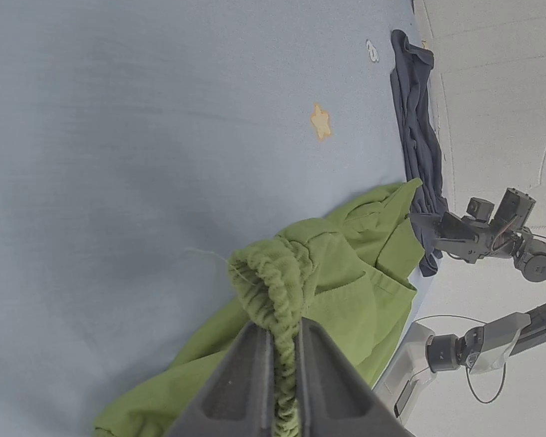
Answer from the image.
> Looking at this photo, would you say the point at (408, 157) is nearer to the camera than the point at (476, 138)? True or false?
true
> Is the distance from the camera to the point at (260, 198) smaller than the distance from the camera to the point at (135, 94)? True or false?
false
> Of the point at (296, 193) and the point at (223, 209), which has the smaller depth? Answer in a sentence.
The nearer one is the point at (223, 209).
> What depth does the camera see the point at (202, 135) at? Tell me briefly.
Somewhere near 6.0 inches.
